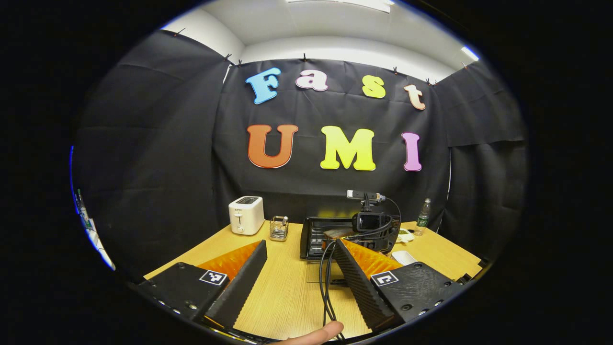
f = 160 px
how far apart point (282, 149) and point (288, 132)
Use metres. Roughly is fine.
It's about 0.12 metres.
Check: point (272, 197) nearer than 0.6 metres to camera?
no
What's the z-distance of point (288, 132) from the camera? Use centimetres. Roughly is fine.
Looks like 84 centimetres.
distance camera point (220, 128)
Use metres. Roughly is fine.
0.83 metres from the camera.
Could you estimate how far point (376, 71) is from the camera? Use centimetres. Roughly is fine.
It's roughly 82 centimetres from the lens.
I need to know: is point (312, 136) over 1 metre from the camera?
no
